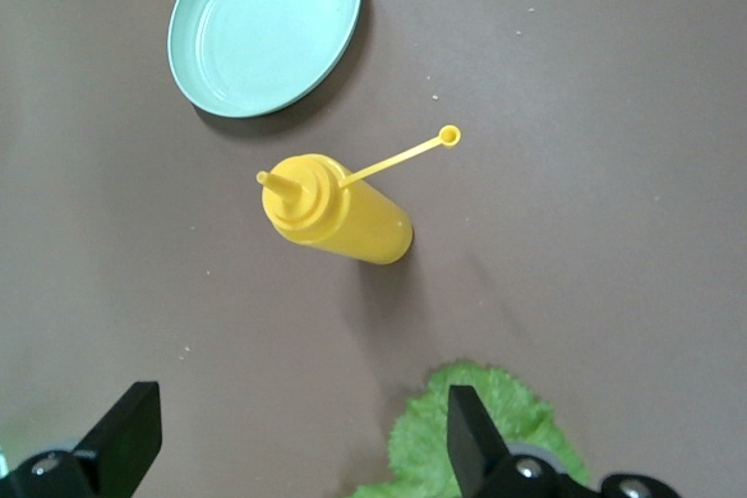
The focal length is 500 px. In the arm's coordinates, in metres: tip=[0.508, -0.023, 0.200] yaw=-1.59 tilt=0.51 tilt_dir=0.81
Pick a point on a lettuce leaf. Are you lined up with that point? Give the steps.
Lettuce leaf: at (422, 489)
Where the gripper would land: (433, 358)
Offset right in the picture: about -0.008 m
Offset up in the picture: about -0.081 m
Picture right, in the arm's axes = (cos(yaw), sin(yaw)) = (cos(-1.59), sin(-1.59)) = (-0.019, -1.000)
Picture up, in the arm's axes = (-sin(yaw), cos(yaw)) = (1.000, -0.019)
Move = offset right * picture right + offset up * picture up = -0.008 * (-0.019, -1.000) + (-0.081) * (1.000, -0.019) = (-0.081, 0.010) m
Target = tip + move = (0.508, -0.023) + (-0.081, 0.010) = (0.427, -0.013) m
Length of the move = sqrt((-0.081)^2 + 0.010^2) = 0.082 m
Lined up (within 0.02 m)? 0.082 >= 0.02, so no
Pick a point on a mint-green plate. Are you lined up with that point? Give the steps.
Mint-green plate: at (266, 10)
Where the gripper would land: (433, 358)
Offset right in the picture: about -0.138 m
Offset up in the picture: about 0.312 m
Picture right, in the arm's axes = (cos(yaw), sin(yaw)) = (cos(-1.59), sin(-1.59)) = (-0.019, -1.000)
Picture up, in the arm's axes = (-sin(yaw), cos(yaw)) = (1.000, -0.019)
Move = offset right * picture right + offset up * picture up = -0.138 * (-0.019, -1.000) + 0.312 * (1.000, -0.019) = (0.315, 0.132) m
Target = tip + move = (0.508, -0.023) + (0.315, 0.132) = (0.823, 0.109) m
Length of the move = sqrt(0.315^2 + 0.132^2) = 0.342 m
Lined up (within 0.02 m)? 0.342 >= 0.02, so no
